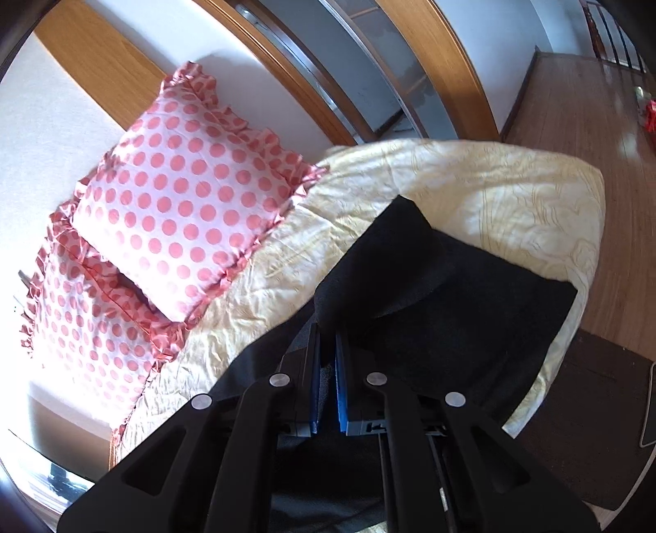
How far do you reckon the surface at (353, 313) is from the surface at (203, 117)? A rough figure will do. 458 mm
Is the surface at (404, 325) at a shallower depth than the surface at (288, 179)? yes
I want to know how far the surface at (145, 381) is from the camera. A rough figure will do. 440 mm
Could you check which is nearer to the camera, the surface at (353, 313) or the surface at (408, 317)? the surface at (353, 313)
